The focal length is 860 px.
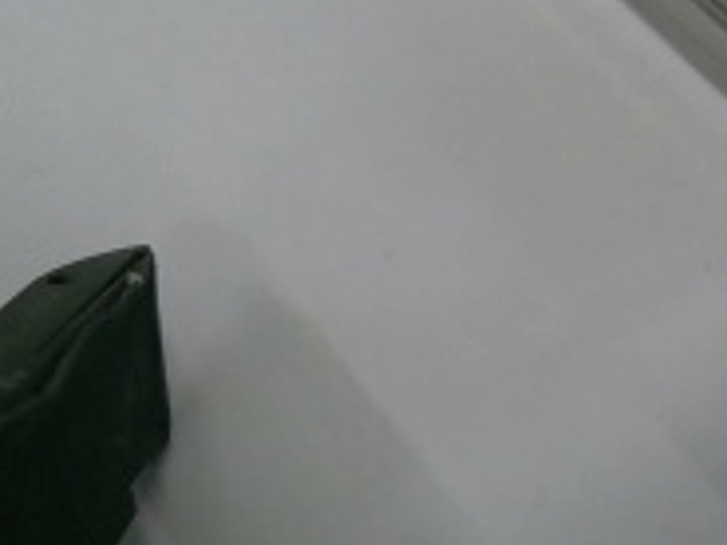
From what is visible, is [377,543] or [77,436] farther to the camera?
[377,543]

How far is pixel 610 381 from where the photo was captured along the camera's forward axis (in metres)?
0.10

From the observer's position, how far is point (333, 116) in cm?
11.9

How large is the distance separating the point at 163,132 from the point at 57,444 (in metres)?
0.06

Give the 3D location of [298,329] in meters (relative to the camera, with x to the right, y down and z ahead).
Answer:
(-0.008, 0.007, 0.108)

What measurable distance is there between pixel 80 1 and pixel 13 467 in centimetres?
8.7

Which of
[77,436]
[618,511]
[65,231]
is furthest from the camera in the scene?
[65,231]

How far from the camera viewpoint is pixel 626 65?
118 millimetres

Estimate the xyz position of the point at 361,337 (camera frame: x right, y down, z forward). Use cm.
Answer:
(0.0, 0.8, 10.6)

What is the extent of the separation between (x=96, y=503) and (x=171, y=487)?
2.6cm

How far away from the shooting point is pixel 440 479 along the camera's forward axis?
9.9cm

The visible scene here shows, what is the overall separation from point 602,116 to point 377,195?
0.03m

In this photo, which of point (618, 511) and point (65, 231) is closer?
point (618, 511)

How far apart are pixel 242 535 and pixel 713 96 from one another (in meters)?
0.08

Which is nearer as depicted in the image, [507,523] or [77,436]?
[77,436]

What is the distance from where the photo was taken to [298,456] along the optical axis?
10.2 cm

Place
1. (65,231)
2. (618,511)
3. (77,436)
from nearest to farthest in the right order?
1. (77,436)
2. (618,511)
3. (65,231)

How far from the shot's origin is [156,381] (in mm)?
90

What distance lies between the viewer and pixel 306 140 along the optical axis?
118 millimetres

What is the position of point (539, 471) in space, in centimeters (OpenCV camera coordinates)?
(2.0, 2.3, 9.8)

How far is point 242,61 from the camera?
0.12 metres

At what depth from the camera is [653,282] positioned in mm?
105
